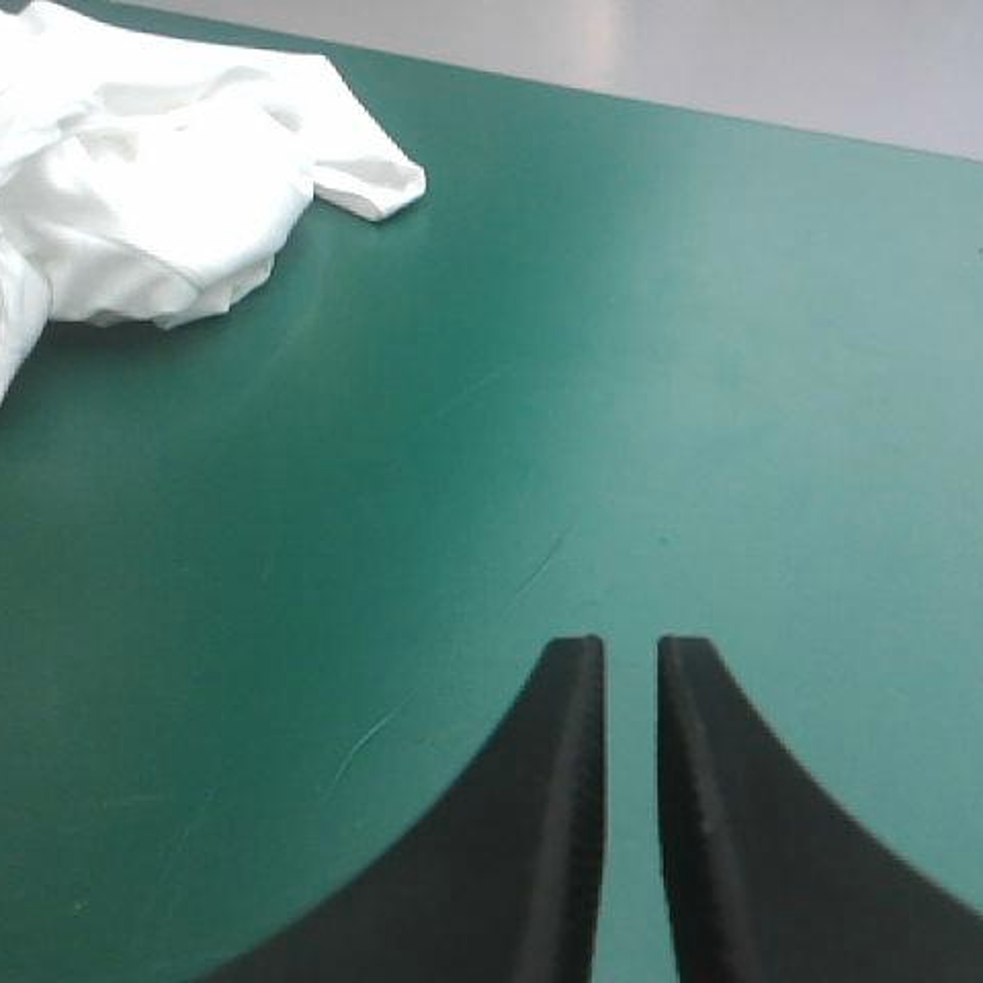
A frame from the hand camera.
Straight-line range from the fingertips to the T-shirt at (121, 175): 13.6 in.
